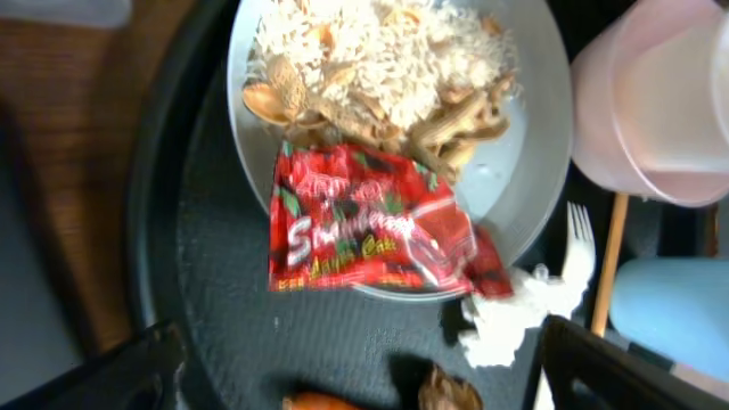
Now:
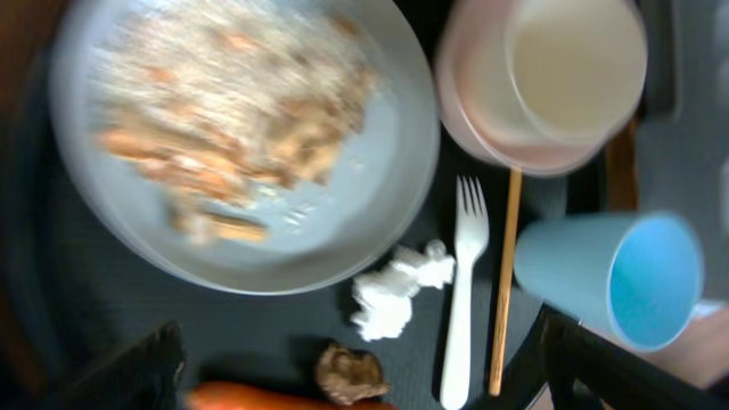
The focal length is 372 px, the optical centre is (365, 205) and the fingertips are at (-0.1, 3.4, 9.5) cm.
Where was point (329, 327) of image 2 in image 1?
[432, 346]
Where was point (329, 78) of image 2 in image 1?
[477, 70]
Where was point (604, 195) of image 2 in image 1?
[701, 241]
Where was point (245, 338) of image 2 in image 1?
[348, 346]
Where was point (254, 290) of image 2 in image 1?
[367, 286]
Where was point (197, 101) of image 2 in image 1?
[353, 68]
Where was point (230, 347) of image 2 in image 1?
[332, 355]
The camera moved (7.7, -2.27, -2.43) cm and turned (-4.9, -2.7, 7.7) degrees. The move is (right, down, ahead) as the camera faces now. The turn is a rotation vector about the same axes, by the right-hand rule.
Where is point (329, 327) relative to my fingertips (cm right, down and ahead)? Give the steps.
Same point in image 1: (432, 346)
Lens distortion: small
With the camera's turn undone = (432, 346) rotated by (4.9, 2.7, -7.7) degrees = (464, 301)
Disparity in x = 464 − 329 = 135 px
Pixels from centre = 464 − 365 = 99 px
Depth = (focal length × move right − pixels from centre × move ahead) / disparity = (372 × 7.7 − 99 × (-2.43)) / 135 = (2864.4 − (-240.57)) / 135 = 3104.97 / 135 = 23.0 cm
Right of the camera = (x − centre x) × depth / focal length = (329 − 365) × 23.0 / 372 = -2.2 cm
Down from the camera = (y − centre y) × depth / focal length = (327 − 205) × 23.0 / 372 = 7.5 cm
Offset = (right, down, depth) − fingertips = (-2.2, 7.5, 23.0) − (-0.1, 3.4, 9.5) = (-2.1, 4.1, 13.5) cm
Is that point where the fingertips would close? no
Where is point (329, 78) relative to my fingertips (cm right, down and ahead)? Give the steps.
Same point in image 1: (477, 70)
Lens distortion: small
With the camera's turn undone = (477, 70) rotated by (4.9, 2.7, -7.7) degrees = (479, 15)
Disparity in x = 479 − 329 = 150 px
Pixels from centre = 479 − 365 = 114 px
Depth = (focal length × move right − pixels from centre × move ahead) / disparity = (372 × 7.7 − 114 × (-2.43)) / 150 = (2864.4 − (-277.02)) / 150 = 3141.42 / 150 = 20.9 cm
Right of the camera = (x − centre x) × depth / focal length = (329 − 365) × 20.9 / 372 = -2.0 cm
Down from the camera = (y − centre y) × depth / focal length = (78 − 205) × 20.9 / 372 = -7.1 cm
Offset = (right, down, depth) − fingertips = (-2.0, -7.1, 20.9) − (-0.1, 3.4, 9.5) = (-1.9, -10.5, 11.4) cm
Is that point where the fingertips would close? no
